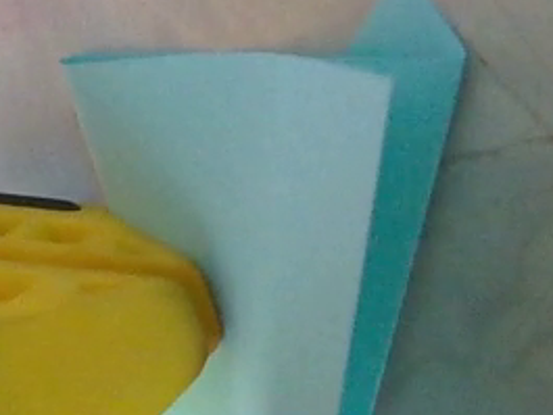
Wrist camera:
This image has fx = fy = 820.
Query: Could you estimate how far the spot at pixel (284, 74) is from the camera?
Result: 3.8 in
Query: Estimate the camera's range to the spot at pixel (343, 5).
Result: 3.5 in
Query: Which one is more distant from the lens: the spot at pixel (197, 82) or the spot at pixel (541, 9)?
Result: the spot at pixel (197, 82)
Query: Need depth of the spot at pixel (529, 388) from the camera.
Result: 3.5 in
